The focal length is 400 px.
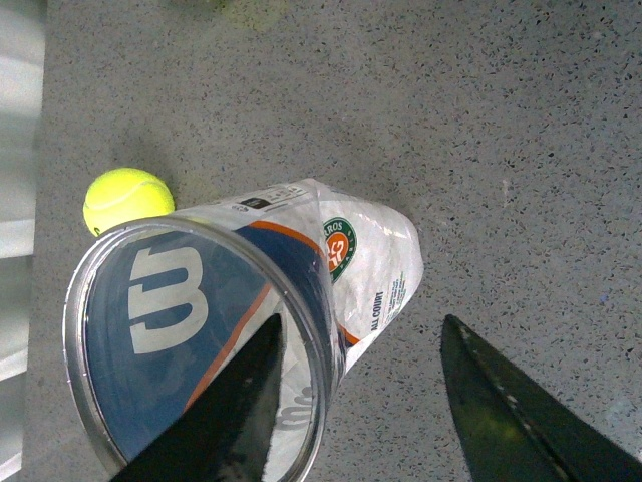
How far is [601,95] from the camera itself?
22.6 centimetres

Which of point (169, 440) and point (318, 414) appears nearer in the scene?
point (169, 440)

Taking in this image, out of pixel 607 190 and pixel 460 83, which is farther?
pixel 460 83

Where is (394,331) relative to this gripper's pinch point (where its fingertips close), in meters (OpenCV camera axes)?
(0.044, 0.040, 0.187)

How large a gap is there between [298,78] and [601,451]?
289 millimetres

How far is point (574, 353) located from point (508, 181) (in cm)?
11.4

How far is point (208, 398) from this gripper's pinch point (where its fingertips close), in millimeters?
42

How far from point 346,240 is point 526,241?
5.42 inches

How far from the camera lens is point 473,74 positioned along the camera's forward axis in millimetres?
250

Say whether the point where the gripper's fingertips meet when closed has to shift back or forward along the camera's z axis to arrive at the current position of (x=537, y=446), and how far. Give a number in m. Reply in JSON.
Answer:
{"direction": "back", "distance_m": 0.039}

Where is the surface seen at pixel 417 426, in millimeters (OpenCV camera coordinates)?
(71, 130, 289)

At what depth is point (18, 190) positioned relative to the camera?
418 millimetres

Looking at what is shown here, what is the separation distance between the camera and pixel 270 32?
30.2 centimetres

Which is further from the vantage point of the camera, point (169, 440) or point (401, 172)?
point (401, 172)

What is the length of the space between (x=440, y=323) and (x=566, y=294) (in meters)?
0.078

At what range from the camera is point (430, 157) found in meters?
0.266

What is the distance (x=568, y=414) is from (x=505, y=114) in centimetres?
22.1

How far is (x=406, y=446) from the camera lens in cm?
29.4

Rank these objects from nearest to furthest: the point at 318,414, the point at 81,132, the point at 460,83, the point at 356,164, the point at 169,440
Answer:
the point at 169,440
the point at 318,414
the point at 460,83
the point at 356,164
the point at 81,132

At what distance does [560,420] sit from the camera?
0.218 feet

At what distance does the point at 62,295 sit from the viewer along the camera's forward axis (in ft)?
1.416

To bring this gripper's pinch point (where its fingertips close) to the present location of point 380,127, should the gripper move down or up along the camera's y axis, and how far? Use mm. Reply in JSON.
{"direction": "up", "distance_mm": 104}

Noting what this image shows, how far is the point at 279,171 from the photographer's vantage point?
0.311m

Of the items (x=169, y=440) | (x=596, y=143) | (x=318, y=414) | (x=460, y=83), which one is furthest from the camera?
(x=460, y=83)

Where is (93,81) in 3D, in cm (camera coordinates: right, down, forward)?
(-21.8, -15.9, 38.2)

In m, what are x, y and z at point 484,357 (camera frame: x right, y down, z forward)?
(0.034, 0.023, 0.083)

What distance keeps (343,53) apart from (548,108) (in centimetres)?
13.8
